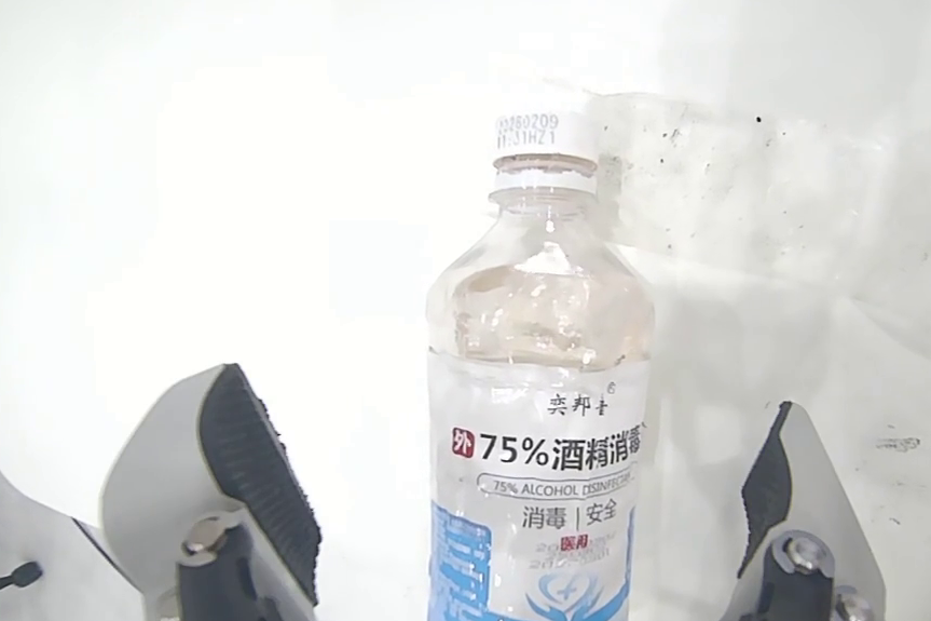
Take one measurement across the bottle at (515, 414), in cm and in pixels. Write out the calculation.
Physical size ≈ 5.8 cm
Edge pixels: (430, 414), (643, 415)
Apparent size = √((643 - 430)² + (415 - 414)²) = 213 px
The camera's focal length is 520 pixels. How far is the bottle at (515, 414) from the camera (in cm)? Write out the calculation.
Distance from the camera = focal length · physical size / apparent size = 520 · 5.8 / 213 = 14.2 cm
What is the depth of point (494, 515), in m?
0.134
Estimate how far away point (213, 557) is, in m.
0.083
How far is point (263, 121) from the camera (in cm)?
19.4
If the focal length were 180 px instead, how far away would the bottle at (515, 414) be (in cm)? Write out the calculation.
Distance from the camera = focal length · physical size / apparent size = 180 · 5.8 / 213 = 4.9 cm
